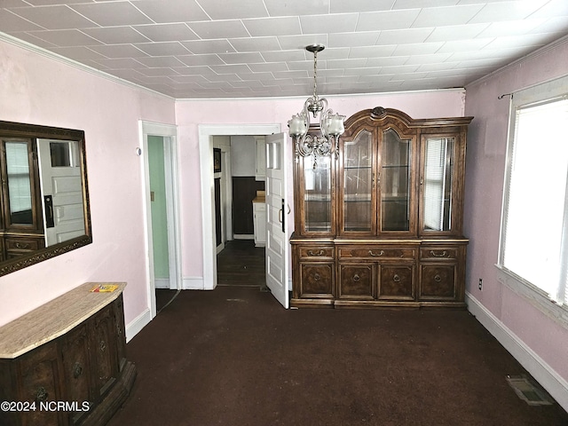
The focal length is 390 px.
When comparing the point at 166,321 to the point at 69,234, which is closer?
the point at 69,234

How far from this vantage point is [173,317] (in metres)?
4.34

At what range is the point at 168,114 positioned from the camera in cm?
470

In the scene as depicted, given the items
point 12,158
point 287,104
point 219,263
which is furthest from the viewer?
point 219,263

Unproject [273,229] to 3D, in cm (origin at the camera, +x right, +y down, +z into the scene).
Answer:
(-13, 21, 491)

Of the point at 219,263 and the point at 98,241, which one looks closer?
the point at 98,241

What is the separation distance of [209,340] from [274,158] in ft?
7.32

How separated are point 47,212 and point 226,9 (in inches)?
72.6

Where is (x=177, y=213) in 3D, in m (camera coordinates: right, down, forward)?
(-1.39, 0.01, 5.02)

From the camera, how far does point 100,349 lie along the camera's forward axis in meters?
2.65

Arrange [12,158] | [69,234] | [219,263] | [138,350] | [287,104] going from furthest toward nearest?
1. [219,263]
2. [287,104]
3. [138,350]
4. [69,234]
5. [12,158]

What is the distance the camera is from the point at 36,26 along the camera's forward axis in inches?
86.6

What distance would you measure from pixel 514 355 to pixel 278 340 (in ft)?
6.88

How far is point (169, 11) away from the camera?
203 centimetres

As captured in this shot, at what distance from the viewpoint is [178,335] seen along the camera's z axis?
3891 mm

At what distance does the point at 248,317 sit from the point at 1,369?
8.47ft

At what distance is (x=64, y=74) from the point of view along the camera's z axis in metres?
2.88

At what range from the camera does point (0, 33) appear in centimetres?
229

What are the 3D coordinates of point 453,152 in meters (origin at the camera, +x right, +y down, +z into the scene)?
(1.87, -0.67, 4.27)

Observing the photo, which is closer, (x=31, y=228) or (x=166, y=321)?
(x=31, y=228)

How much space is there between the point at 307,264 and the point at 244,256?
2431mm

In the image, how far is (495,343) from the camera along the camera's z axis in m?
3.62

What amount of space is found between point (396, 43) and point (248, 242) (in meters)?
5.55
